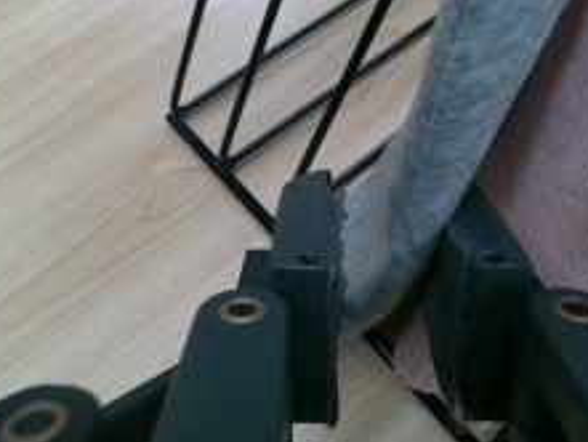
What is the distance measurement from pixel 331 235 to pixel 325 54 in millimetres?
162

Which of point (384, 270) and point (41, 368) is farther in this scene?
point (41, 368)

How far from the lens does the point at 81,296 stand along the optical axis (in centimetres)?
19.2

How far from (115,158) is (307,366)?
156 mm

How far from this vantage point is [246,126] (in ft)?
0.715

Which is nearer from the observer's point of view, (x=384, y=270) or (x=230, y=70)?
(x=384, y=270)

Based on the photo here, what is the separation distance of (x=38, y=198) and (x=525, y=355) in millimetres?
182

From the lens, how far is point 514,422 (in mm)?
78

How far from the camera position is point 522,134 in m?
0.098

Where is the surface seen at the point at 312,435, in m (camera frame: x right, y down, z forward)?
(0.006, 0.062, 0.172)

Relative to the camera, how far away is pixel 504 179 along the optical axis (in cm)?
8.8

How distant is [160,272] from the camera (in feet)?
0.639

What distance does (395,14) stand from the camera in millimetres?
242

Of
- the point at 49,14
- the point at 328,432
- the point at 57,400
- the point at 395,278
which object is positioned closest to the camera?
the point at 57,400

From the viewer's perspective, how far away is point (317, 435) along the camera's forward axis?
17.2 centimetres

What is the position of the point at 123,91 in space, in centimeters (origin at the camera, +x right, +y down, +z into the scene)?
(-6.7, -5.1, 22.7)

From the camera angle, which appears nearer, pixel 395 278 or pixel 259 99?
pixel 395 278

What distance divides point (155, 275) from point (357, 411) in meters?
0.078

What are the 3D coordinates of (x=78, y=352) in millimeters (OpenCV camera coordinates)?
(-67, 41, 184)

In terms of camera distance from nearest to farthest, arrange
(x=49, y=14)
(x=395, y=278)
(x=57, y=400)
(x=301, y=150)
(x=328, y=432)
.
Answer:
(x=57, y=400)
(x=395, y=278)
(x=328, y=432)
(x=301, y=150)
(x=49, y=14)

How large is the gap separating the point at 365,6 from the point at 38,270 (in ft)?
0.546

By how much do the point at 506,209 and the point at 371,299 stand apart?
0.087 feet

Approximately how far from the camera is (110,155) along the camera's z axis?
0.215 m
